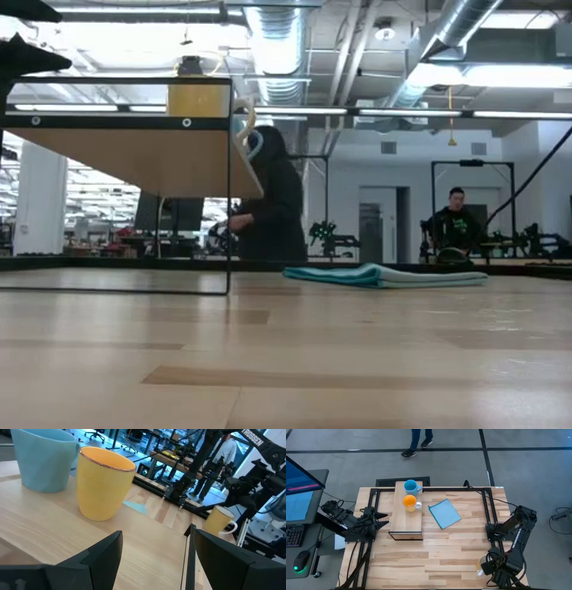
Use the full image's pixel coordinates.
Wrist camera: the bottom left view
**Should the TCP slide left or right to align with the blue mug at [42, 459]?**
left

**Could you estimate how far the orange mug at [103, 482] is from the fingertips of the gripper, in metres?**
0.125

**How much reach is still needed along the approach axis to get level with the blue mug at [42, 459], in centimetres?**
14.0

